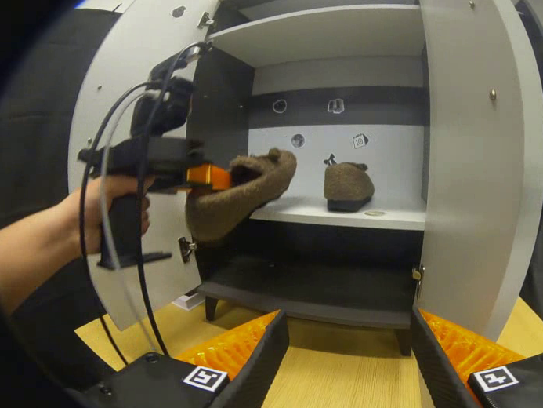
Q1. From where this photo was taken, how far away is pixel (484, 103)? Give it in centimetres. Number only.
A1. 10.7

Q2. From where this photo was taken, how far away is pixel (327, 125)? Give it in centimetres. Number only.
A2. 59.7

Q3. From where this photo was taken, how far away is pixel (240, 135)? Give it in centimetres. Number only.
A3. 67.1

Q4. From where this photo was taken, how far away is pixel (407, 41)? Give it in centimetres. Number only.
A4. 39.6

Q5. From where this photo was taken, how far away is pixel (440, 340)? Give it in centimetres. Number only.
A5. 8.2

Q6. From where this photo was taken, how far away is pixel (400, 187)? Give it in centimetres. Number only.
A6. 54.3

